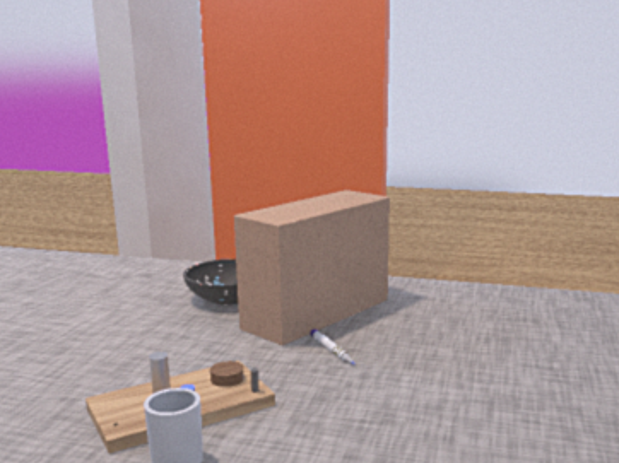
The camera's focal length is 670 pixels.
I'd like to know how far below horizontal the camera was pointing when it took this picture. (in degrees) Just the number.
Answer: 14
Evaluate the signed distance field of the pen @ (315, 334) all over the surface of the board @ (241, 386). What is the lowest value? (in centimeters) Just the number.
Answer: 9
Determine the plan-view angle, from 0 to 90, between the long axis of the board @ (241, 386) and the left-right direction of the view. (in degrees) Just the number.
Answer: 29
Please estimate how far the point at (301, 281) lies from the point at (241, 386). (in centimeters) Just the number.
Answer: 15
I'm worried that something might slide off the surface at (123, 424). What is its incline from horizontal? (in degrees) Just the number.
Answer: 0
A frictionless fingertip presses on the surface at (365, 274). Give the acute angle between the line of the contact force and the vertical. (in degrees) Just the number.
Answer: 90
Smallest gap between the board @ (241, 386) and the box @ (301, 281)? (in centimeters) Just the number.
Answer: 6
